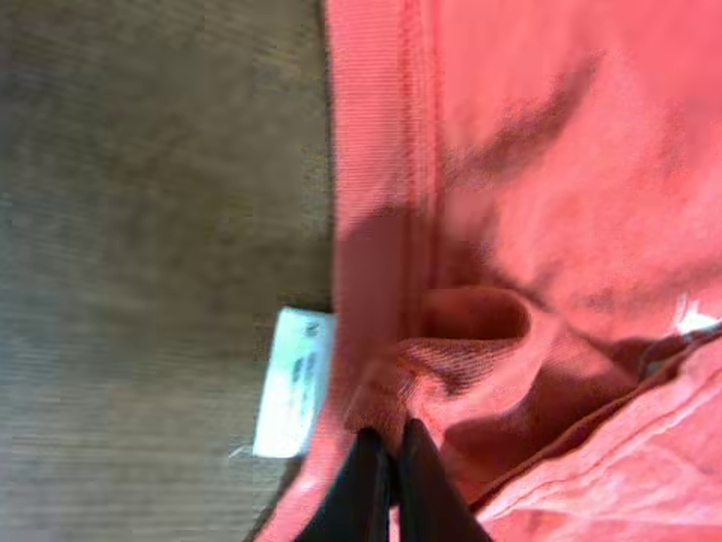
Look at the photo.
(1) The white tag near (x=292, y=383) is how far from the camera (centimetres)?
Solution: ~11 cm
(2) The spot at (x=133, y=229) is how far from the camera (centimetres)?
Solution: ~10 cm
(3) The spot at (x=650, y=455) is how far from the camera (centimetres)?
Solution: ~13 cm
(4) The spot at (x=665, y=26) is how far from the camera (centimetres)?
Solution: ~11 cm
(5) The spot at (x=42, y=197) is how far from the camera (centimetres)?
Solution: ~9 cm
